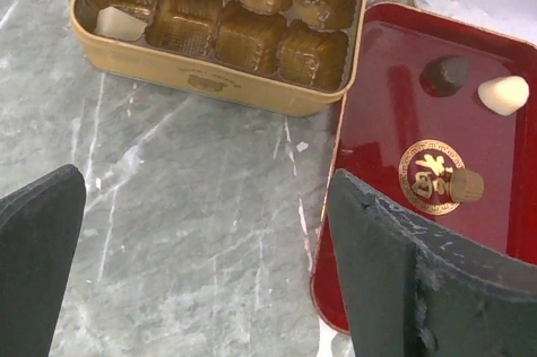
If the red lid were removed, would the number of items to the right of the gripper, from the camera's view, go down?
Yes.
Suppose the picture is shown in a mirror. Does the red lid then appear on the left?
Yes.
